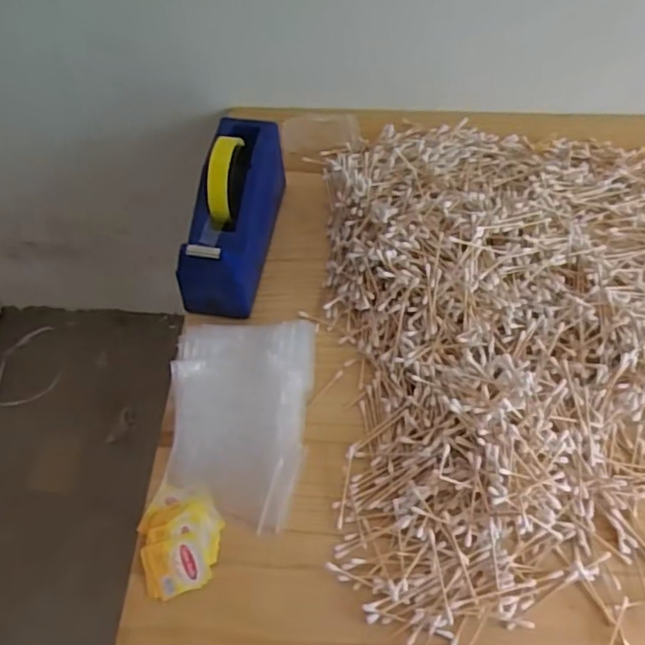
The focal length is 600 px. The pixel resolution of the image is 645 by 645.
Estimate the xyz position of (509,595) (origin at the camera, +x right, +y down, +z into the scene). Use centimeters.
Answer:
(14.5, 21.1, 46.6)

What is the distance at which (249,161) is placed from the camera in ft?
1.989

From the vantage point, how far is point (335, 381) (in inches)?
22.81

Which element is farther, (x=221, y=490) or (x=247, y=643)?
(x=221, y=490)

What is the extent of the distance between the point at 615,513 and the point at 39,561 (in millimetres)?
838

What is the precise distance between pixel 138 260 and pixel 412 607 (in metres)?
0.853

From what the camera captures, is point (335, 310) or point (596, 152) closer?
point (335, 310)

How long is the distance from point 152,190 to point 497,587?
3.011 feet

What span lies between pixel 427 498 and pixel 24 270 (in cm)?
87.4

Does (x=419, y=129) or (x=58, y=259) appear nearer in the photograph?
(x=419, y=129)

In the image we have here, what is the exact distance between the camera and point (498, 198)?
0.654m

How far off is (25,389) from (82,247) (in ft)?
0.893

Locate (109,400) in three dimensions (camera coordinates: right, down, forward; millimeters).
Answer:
(-380, 139, 1074)

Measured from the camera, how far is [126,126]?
107.2 centimetres

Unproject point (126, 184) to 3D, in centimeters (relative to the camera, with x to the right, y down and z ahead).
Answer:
(-35.5, -25.0, 109.5)

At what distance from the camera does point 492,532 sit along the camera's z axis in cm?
47.9

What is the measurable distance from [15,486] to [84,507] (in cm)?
12.1

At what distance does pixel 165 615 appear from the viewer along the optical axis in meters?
0.474

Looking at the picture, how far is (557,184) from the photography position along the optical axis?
67.1 cm

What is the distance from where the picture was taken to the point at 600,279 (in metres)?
0.587

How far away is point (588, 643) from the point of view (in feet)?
1.489

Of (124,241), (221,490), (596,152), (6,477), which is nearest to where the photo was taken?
(221,490)

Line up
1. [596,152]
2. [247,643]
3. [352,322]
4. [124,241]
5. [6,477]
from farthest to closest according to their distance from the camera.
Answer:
[124,241] → [6,477] → [596,152] → [352,322] → [247,643]
